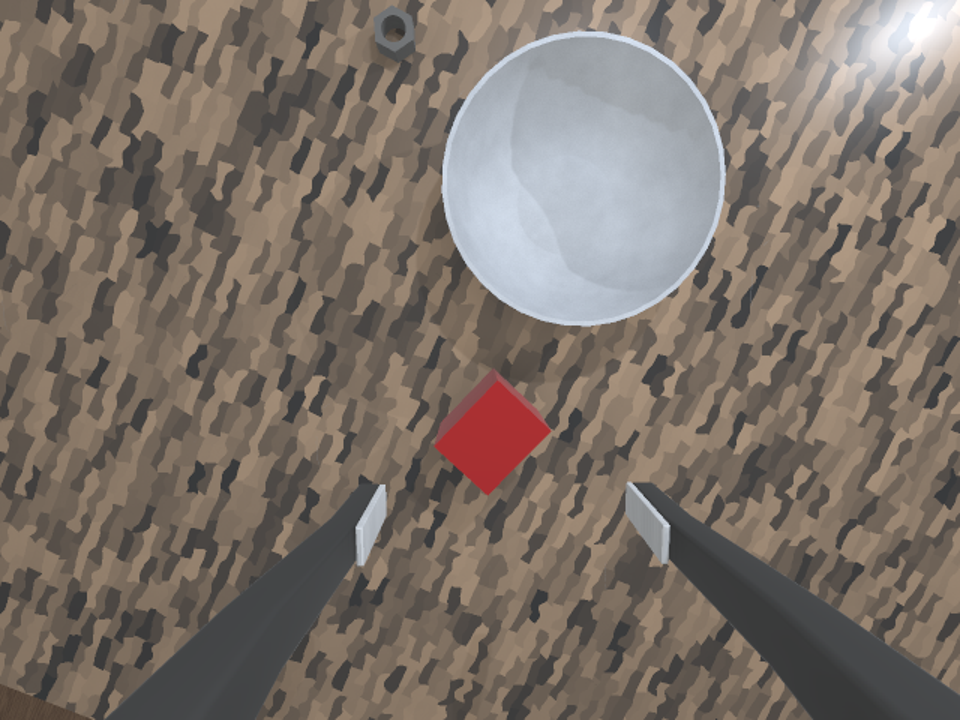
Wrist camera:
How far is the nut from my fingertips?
Around 12.8 inches
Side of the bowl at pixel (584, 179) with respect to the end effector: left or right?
Right
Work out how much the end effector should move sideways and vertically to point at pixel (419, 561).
Left by 2.3 inches, down by 5.1 inches
